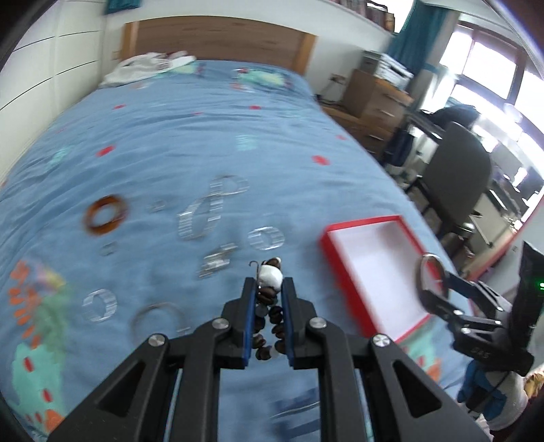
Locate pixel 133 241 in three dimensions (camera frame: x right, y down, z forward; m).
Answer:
(-0.191, 0.018, 0.248)

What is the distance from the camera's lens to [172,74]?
88.3cm

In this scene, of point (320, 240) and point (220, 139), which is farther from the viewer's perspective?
point (220, 139)

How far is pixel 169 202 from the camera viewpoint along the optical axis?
0.998 ft

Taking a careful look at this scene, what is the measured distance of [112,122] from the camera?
44.1 centimetres

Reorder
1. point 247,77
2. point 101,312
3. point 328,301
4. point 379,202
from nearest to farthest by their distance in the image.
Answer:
point 101,312
point 328,301
point 379,202
point 247,77

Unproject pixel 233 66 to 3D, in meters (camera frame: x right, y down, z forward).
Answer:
(-0.227, -1.040, 1.028)

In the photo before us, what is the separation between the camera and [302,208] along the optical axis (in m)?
0.371

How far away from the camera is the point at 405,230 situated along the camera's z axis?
0.365m

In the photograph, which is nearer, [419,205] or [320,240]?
[320,240]

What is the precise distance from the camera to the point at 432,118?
38.28 inches

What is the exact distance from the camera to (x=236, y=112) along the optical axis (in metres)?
0.631

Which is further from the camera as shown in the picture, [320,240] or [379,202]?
[379,202]

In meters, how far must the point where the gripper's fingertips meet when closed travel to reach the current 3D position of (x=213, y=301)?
0.132

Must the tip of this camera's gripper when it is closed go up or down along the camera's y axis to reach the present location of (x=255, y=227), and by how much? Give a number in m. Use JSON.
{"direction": "up", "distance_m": 0.036}

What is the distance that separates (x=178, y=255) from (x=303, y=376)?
0.716 ft

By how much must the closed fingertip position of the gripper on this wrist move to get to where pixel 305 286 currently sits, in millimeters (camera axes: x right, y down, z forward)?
(49, 42, 138)

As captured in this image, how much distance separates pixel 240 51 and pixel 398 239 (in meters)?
1.676

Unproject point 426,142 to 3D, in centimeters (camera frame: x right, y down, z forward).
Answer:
(143.5, -78.5, 138.5)

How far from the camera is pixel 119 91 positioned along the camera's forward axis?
26.40 inches

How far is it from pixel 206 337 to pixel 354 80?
2.106 metres

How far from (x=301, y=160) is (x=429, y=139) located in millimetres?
1730

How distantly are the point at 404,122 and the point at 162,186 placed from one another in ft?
6.867

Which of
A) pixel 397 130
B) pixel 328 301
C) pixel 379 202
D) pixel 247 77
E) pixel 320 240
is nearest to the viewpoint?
pixel 328 301

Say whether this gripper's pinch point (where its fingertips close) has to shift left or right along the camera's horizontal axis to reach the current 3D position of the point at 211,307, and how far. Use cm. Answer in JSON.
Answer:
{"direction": "left", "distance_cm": 6.8}

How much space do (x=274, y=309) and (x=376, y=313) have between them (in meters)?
0.243

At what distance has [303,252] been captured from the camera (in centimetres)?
30.6
